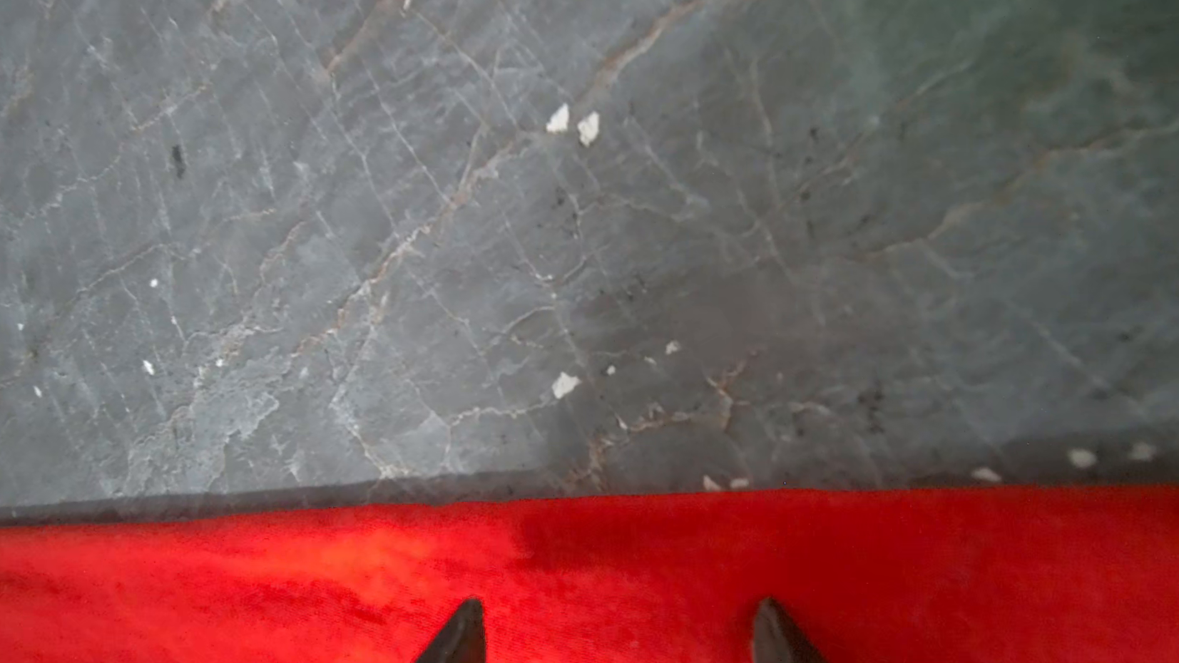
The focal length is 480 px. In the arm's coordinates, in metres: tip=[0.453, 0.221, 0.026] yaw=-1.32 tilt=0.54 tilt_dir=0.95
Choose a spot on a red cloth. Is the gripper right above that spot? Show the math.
Red cloth: pixel (1100, 631)
Going straight down, the gripper lands at: (636, 591)
Offset right in the image: about 0.078 m
Offset up in the image: about 0.009 m (measured parallel to the ground, though from here the point appears below the landing spot)
Image right, in the arm's axes = (cos(yaw), sin(yaw)) = (cos(-1.32), sin(-1.32)) = (0.248, -0.969)
Image up, in the arm's axes = (-sin(yaw), cos(yaw)) = (0.969, 0.248)
Move = offset right * image right + offset up * image up = 0.078 * (0.248, -0.969) + 0.009 * (0.969, 0.248) = (0.028, -0.073) m
New position = tip + move = (0.453, 0.221) + (0.028, -0.073) = (0.481, 0.148) m
Length of the move = sqrt(0.028^2 + (-0.073)^2) = 0.078 m
Lined up (within 0.02 m)? 0.078 >= 0.02, so no
